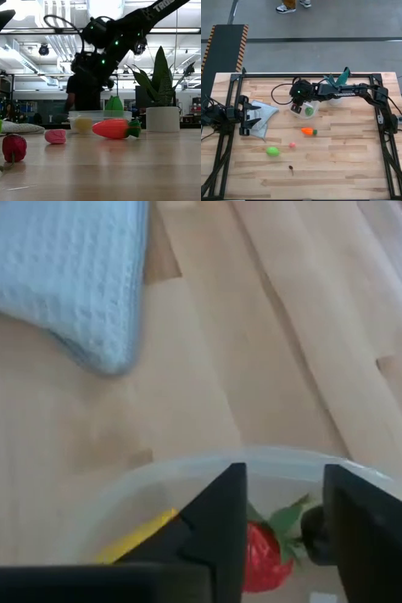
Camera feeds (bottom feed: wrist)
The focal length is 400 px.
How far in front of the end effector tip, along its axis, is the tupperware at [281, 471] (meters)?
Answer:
0.073 meters
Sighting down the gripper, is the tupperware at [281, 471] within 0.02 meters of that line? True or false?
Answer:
false
